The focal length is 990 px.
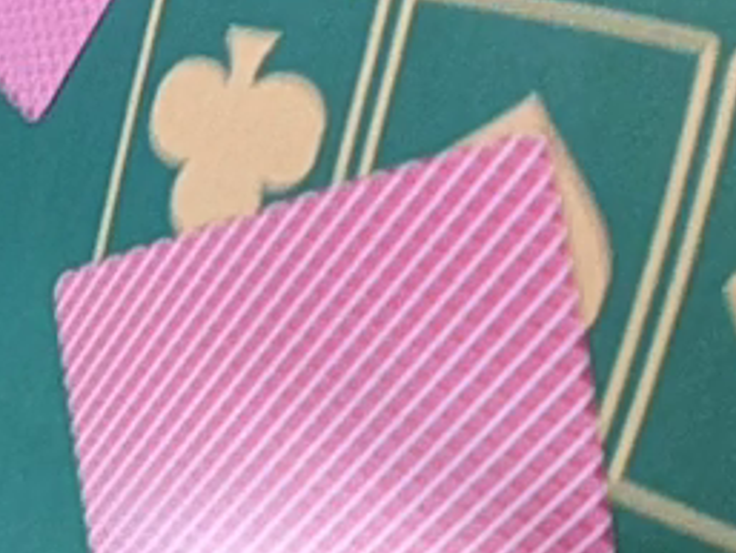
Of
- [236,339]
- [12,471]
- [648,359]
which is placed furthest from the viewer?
[12,471]

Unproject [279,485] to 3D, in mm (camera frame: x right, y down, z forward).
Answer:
(-13, 30, 140)

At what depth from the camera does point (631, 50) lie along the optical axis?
118mm

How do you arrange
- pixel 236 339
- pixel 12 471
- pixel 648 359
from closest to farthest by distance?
pixel 648 359 < pixel 236 339 < pixel 12 471

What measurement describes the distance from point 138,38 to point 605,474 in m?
0.100

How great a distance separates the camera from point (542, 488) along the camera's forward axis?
0.121 metres

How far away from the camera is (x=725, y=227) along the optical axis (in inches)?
4.41

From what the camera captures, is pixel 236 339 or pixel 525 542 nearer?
pixel 525 542

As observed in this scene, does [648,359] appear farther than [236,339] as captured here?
No

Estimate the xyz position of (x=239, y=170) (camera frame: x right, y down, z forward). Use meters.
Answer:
(-0.019, -0.016, 0.147)

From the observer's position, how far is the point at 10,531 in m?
0.169

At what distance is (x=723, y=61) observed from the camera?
0.113m

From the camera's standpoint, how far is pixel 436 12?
0.131 meters

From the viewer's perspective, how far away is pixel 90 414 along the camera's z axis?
0.522ft

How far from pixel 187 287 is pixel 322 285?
0.95 inches

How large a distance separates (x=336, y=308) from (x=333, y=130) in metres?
0.025

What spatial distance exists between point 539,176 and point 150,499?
0.261ft

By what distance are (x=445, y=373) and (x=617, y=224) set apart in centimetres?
3.0

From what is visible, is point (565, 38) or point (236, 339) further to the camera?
point (236, 339)

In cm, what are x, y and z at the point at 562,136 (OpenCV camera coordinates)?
(2.5, -1.8, 12.2)

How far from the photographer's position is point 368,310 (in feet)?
0.443

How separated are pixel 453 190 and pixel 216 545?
0.064 metres

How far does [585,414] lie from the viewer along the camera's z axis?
0.391ft
